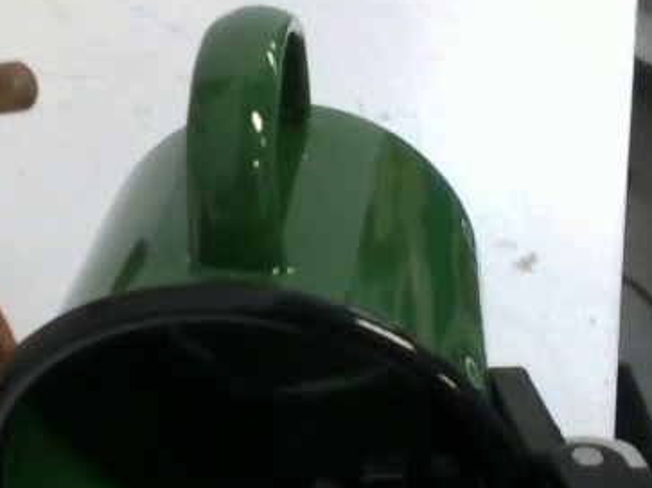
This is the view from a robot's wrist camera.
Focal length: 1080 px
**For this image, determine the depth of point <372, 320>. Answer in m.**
Around 0.145 m

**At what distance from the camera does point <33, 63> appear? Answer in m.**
Around 0.426 m

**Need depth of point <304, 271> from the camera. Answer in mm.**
Around 149 mm

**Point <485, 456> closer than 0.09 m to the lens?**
Nope

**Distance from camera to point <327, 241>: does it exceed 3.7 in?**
Yep

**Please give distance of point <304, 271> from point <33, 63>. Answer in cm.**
Around 30.7 cm

